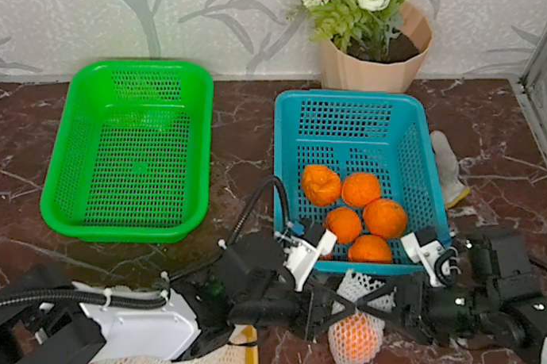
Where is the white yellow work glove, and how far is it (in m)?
(454, 189), 1.047 m
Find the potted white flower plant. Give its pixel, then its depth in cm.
(360, 19), 93.6 cm
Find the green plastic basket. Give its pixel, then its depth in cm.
(129, 155), 109.3 cm
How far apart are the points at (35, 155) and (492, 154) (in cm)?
87.3
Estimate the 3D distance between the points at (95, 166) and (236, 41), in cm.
38.4
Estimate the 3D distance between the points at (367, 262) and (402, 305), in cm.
17.8
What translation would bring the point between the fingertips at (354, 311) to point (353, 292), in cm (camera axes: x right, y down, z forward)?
-0.2, -2.7, -0.5
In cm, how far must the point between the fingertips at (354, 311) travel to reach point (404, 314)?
8.5
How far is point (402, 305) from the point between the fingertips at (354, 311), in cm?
8.8
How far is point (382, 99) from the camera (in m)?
1.057
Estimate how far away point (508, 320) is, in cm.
62.2
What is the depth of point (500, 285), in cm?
65.5
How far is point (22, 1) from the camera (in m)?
1.121
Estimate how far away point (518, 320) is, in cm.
61.1
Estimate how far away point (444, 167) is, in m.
1.074
